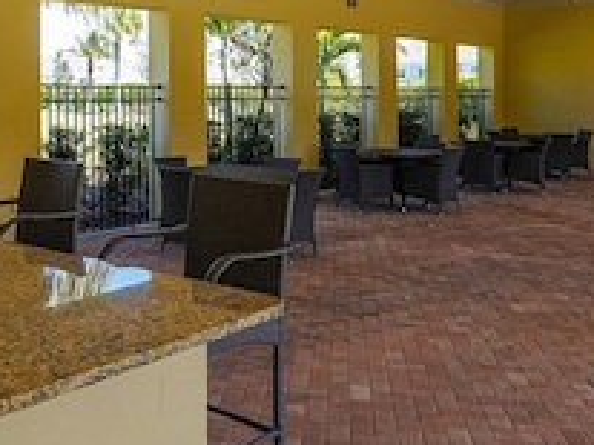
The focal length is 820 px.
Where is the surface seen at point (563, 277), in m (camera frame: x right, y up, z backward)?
(1.94, -0.40, -6.80)

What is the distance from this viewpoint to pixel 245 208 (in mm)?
2954

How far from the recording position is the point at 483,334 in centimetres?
506

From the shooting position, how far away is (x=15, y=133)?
6.66 metres

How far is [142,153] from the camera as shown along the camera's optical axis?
8760 mm

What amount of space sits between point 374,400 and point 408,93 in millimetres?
10708

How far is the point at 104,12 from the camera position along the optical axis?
1246 cm

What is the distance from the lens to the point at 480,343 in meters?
4.88

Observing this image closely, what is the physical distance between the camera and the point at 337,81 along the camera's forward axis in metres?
14.4

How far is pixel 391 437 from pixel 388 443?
0.20ft

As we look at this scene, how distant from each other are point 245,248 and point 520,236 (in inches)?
245

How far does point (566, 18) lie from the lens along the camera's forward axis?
52.5ft

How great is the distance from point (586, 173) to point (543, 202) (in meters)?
4.41

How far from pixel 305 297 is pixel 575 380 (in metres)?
1.93

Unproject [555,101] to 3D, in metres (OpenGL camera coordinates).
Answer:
(4.55, 2.25, -16.32)

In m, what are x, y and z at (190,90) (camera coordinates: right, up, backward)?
(-1.16, 1.41, -8.68)

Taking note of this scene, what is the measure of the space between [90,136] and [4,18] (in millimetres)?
2044

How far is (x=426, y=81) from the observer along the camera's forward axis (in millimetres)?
14541
